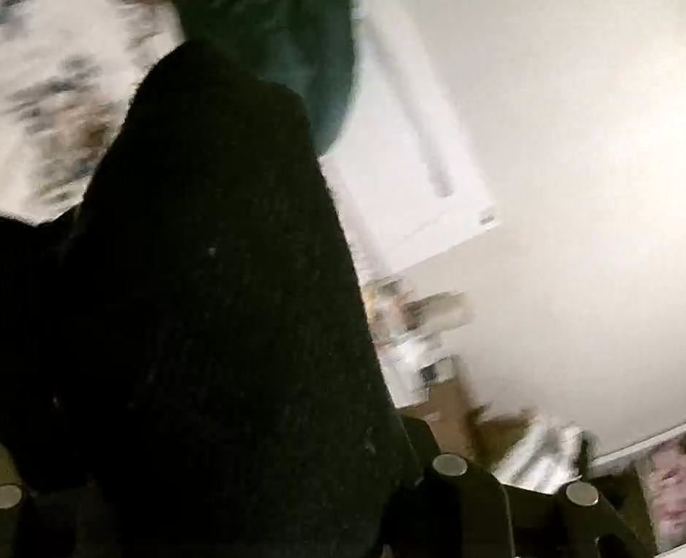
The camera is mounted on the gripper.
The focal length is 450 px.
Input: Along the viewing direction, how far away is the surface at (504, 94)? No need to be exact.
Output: 132 centimetres
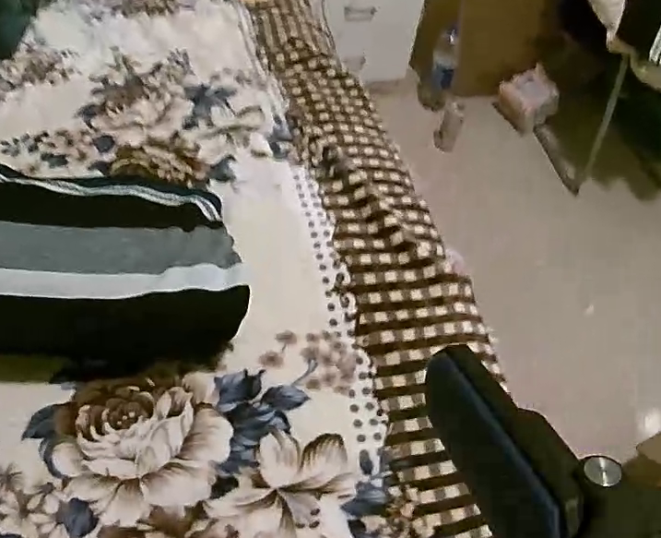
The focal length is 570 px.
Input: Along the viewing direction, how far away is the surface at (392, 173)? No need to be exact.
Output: 85 centimetres
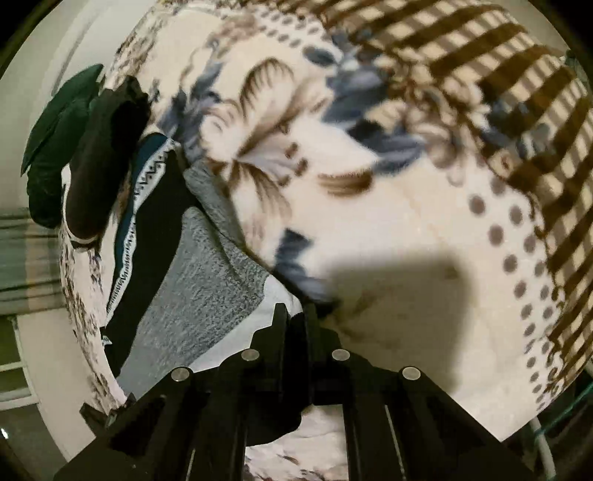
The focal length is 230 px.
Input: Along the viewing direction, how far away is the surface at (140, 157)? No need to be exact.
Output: 18 centimetres
